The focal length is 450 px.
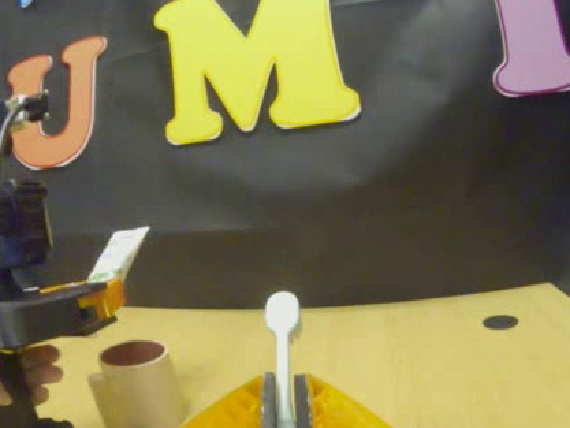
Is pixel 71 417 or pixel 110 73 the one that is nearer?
pixel 71 417

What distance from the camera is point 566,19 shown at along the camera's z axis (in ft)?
1.853

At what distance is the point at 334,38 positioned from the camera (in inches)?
26.85

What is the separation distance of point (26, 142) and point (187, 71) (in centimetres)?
42.9

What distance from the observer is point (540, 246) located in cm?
66.3

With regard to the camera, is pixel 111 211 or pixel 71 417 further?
pixel 111 211

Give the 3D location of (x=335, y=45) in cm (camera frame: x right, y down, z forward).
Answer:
(8.2, -31.0, 68.4)

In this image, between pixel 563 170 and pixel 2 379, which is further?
pixel 563 170

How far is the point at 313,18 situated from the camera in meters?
0.686

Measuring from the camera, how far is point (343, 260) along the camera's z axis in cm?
73.7

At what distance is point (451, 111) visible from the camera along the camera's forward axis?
2.137 feet

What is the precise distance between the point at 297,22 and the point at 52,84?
540mm

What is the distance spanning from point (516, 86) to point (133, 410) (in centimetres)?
71.4

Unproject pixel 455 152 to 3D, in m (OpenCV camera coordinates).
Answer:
(0.267, -0.110, 0.664)

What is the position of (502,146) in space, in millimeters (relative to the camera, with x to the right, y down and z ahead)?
(342, -120, 646)

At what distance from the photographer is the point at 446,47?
634mm

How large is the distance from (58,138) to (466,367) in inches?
34.26

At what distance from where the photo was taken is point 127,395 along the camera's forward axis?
0.394 meters

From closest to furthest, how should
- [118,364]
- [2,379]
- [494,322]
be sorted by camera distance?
1. [2,379]
2. [118,364]
3. [494,322]

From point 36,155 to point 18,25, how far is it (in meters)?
0.378

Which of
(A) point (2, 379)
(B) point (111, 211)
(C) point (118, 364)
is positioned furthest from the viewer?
(B) point (111, 211)

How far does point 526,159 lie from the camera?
0.641m

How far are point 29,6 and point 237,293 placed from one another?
0.890 m
